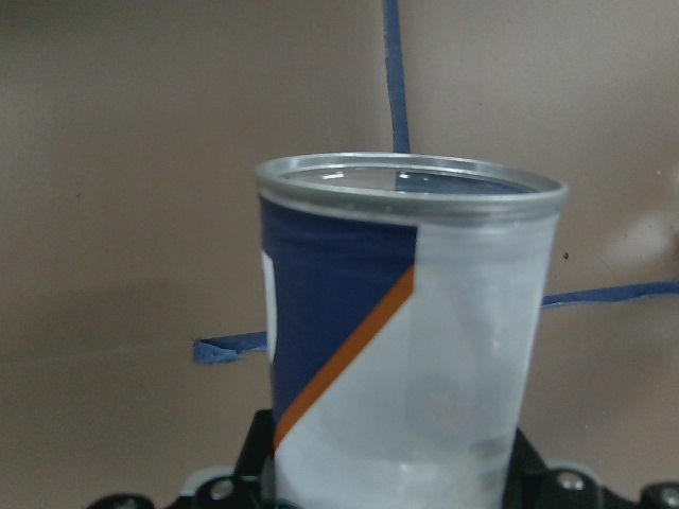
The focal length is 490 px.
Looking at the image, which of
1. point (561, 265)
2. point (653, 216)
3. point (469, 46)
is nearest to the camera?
point (469, 46)

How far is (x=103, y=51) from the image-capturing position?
22.1cm

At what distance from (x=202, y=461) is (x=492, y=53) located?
0.271 m

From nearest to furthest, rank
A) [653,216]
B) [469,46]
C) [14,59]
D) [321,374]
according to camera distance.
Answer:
1. [321,374]
2. [14,59]
3. [469,46]
4. [653,216]

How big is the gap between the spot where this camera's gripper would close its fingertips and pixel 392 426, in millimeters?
54

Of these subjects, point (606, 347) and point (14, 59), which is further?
point (606, 347)

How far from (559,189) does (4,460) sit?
308mm

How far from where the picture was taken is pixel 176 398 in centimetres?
23.4

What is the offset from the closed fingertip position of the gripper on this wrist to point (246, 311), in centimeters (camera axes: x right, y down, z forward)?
(-6.0, -3.0, 8.4)

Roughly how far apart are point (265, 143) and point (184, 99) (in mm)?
43

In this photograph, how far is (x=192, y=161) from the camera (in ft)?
0.767

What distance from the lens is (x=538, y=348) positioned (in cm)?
29.9

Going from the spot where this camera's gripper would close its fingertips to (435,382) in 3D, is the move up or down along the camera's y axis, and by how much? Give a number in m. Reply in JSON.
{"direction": "up", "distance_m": 0.031}

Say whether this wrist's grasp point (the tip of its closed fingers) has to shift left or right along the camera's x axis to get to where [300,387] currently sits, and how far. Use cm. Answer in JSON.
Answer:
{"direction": "left", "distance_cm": 2.1}

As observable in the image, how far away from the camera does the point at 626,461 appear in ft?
1.064

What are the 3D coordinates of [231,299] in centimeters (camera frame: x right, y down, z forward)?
(-5.6, 2.4, 24.1)

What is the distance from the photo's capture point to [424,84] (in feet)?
0.888

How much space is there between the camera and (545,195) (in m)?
0.239

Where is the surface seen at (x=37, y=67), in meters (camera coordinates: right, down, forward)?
(-0.134, -0.080, 0.213)

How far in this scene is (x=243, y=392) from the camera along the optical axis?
0.244 meters

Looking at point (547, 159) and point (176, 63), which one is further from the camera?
point (547, 159)

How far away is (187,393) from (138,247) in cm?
7.4

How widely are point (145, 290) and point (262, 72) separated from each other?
0.392 feet

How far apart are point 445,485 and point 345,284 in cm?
5.3

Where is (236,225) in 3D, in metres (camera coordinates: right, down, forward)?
(-0.054, -0.013, 0.241)

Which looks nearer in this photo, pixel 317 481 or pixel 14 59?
pixel 317 481

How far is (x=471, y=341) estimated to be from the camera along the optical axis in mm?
114
